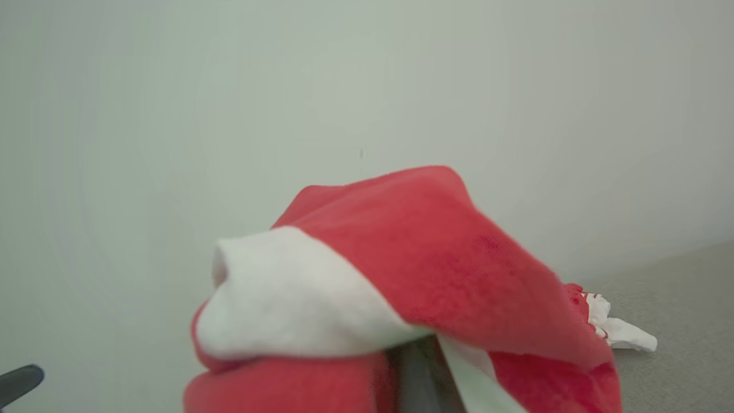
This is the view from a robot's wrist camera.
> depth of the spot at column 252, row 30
The spot at column 252, row 30 sits about 25.2in away.
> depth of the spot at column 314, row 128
The spot at column 314, row 128 sits about 26.4in away.
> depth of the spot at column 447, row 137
The spot at column 447, row 137 sits about 26.6in away.
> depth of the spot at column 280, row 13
The spot at column 280, row 13 sits about 25.0in away.
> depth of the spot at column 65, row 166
The spot at column 65, row 166 sits about 26.4in away.
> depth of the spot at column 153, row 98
The spot at column 153, row 98 sits about 25.8in away.
